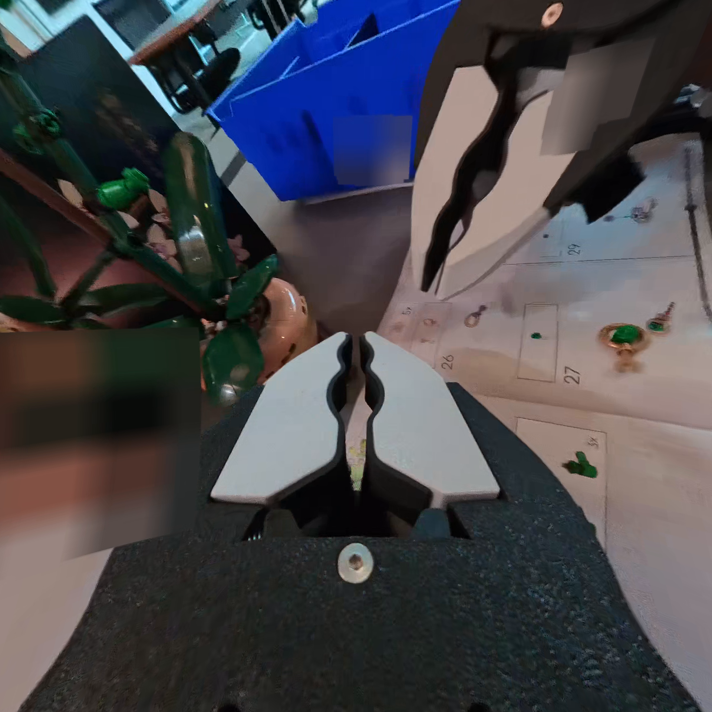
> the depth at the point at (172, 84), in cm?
211.3
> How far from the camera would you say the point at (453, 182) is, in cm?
13.1
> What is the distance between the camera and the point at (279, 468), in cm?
7.0
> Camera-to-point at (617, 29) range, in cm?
9.7
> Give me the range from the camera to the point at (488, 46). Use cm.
12.1
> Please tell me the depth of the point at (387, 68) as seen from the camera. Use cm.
20.7
